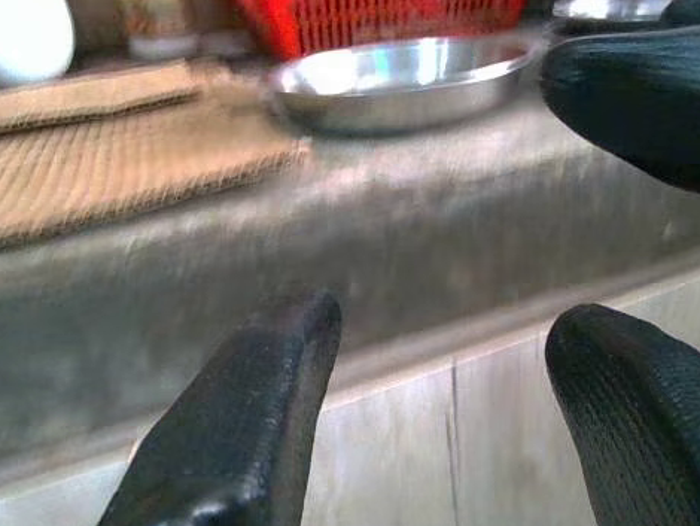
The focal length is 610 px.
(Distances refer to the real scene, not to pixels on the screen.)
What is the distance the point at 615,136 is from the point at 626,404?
5.2 cm

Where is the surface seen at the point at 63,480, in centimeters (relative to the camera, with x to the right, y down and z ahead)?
(-12.2, 9.3, 27.2)

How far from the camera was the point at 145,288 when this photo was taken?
243 mm

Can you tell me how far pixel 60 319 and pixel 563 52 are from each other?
206mm

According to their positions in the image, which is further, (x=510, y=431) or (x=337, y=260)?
(x=510, y=431)

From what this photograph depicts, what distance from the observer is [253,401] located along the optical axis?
68 millimetres

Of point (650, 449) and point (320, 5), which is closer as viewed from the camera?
point (650, 449)

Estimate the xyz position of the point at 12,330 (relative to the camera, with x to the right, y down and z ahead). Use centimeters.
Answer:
(-12.4, 2.5, 23.6)

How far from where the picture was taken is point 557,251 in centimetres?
29.7

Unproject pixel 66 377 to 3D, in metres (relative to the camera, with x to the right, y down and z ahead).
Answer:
(-0.111, 0.045, 0.250)

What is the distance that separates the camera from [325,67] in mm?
421

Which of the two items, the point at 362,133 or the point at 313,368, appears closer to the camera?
the point at 313,368

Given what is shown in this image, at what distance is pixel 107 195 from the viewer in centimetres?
27.7

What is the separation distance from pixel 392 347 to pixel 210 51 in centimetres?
47.0

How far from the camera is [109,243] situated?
0.808ft

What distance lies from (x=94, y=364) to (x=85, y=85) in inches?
12.88

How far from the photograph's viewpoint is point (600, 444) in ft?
0.26

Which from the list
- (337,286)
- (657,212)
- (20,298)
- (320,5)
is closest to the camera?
(20,298)

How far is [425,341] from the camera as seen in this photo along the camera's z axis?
0.30m

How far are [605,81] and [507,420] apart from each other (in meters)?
0.27

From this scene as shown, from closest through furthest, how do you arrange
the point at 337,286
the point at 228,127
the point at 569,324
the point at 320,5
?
the point at 569,324 < the point at 337,286 < the point at 228,127 < the point at 320,5

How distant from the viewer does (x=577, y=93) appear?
10.6cm

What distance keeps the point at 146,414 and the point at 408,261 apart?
0.428ft
